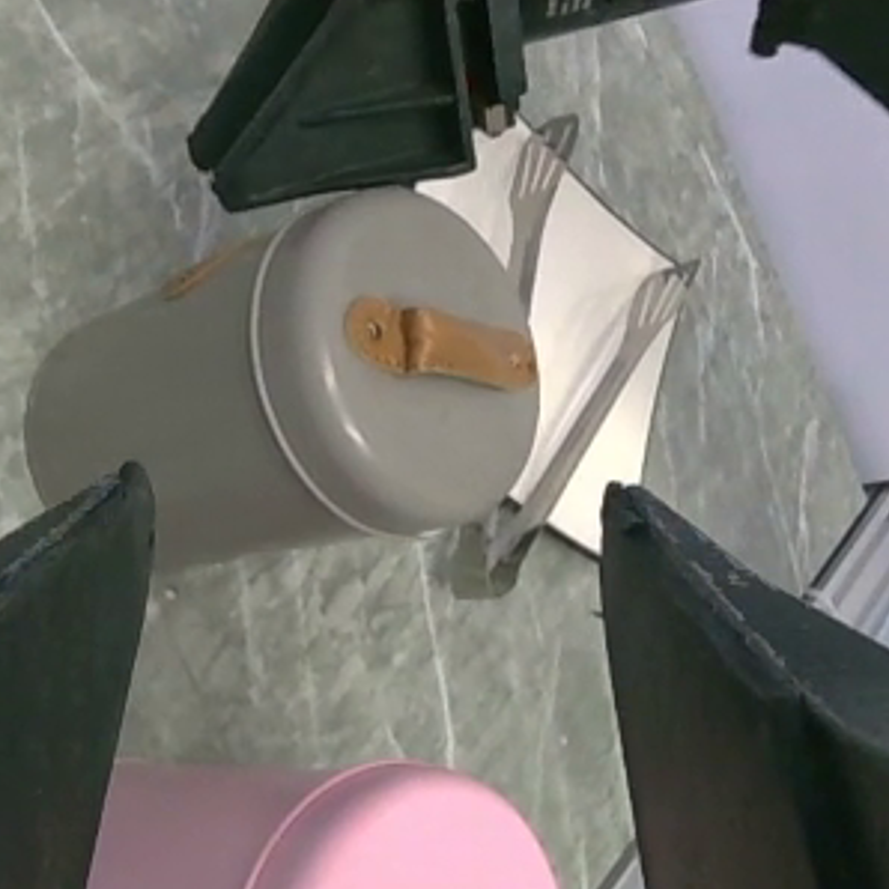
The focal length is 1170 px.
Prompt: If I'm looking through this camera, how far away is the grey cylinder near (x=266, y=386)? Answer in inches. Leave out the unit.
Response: 12.9

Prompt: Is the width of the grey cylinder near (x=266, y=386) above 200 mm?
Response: no

